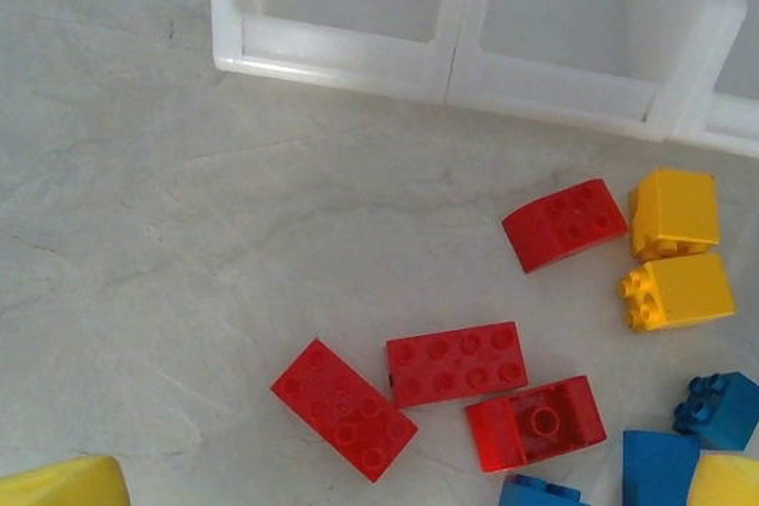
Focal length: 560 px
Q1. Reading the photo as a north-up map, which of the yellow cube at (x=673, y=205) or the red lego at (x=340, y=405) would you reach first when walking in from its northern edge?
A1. the yellow cube

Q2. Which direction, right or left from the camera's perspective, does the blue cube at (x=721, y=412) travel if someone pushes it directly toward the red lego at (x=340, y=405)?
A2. left

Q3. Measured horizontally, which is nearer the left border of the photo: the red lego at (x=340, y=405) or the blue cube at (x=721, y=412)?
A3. the red lego

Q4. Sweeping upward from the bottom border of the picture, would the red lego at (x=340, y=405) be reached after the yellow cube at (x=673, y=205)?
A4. no

